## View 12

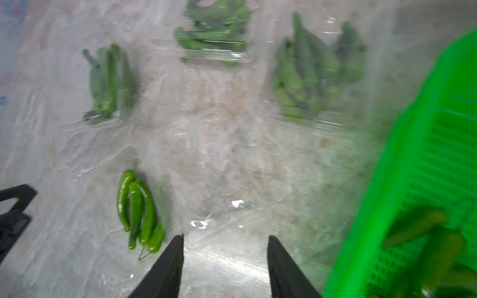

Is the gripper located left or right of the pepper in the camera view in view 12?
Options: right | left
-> right
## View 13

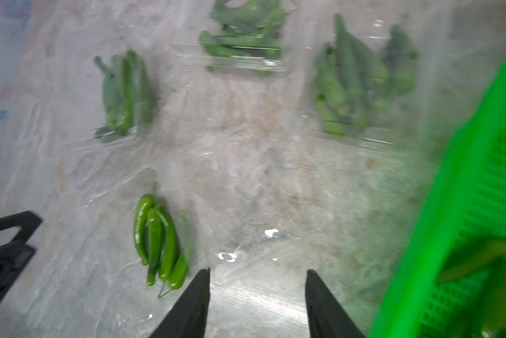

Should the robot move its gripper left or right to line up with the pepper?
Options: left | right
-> left
